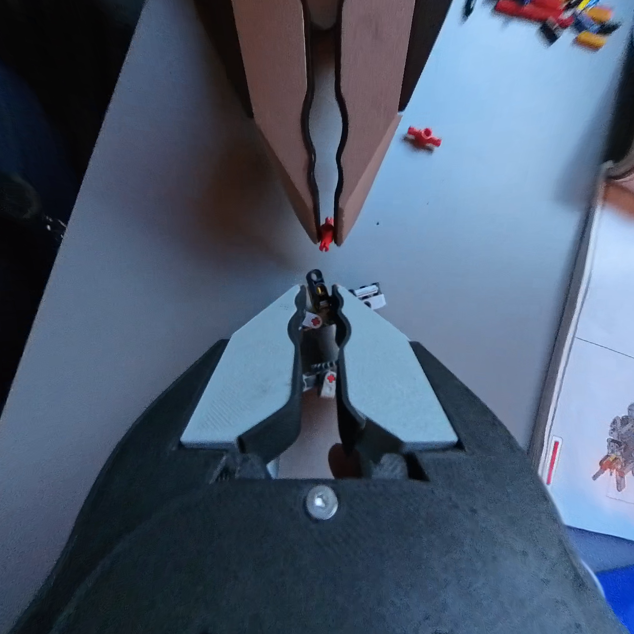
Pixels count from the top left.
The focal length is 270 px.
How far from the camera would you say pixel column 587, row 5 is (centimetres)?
20.2 centimetres from the camera.
